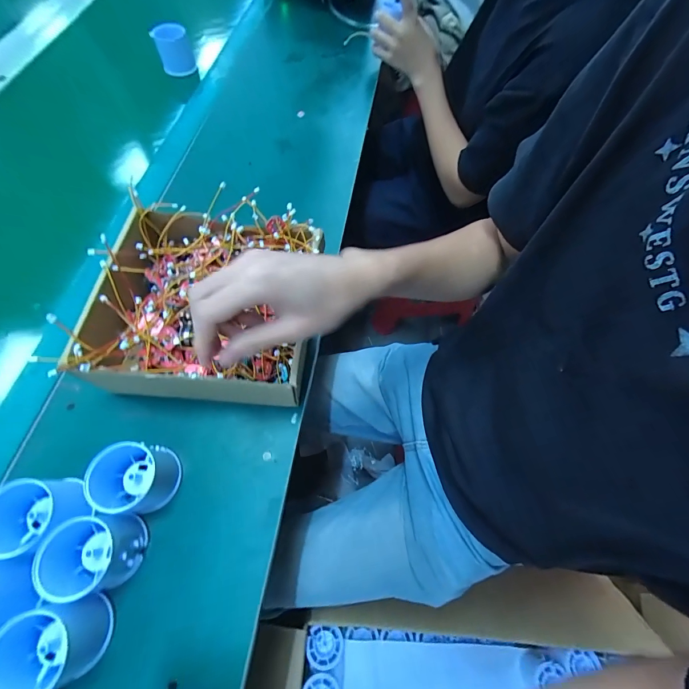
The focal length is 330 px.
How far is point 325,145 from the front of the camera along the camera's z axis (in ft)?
1.697

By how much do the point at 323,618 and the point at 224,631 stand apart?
10.76 inches

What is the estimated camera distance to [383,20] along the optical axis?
52.7 centimetres

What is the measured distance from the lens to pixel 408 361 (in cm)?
54.3

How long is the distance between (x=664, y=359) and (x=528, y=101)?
38.7cm

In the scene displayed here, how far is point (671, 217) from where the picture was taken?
174mm

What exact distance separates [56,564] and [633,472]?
0.427 m

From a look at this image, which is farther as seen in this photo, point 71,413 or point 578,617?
point 578,617

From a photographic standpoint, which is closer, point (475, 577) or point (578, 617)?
point (475, 577)

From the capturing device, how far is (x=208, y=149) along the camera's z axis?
465 millimetres

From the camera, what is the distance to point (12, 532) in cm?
27.7

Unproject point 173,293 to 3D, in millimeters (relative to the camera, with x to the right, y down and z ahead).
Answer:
(-162, -50, 322)

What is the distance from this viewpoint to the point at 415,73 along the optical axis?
0.551 metres

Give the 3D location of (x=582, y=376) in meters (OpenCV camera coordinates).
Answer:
(0.179, 0.023, 0.247)

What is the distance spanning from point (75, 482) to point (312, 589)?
1.074 feet

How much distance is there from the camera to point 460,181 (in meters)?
0.568

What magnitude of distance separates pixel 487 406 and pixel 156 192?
0.503 meters

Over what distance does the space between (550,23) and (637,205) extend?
13.88 inches

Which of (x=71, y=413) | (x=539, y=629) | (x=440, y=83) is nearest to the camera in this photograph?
(x=71, y=413)

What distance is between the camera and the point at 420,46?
528mm

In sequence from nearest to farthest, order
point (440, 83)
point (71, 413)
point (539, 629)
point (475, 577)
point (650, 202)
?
1. point (650, 202)
2. point (71, 413)
3. point (475, 577)
4. point (539, 629)
5. point (440, 83)

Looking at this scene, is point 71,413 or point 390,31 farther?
point 390,31

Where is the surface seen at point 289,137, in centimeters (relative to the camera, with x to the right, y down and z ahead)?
(-8.4, -32.1, 51.4)
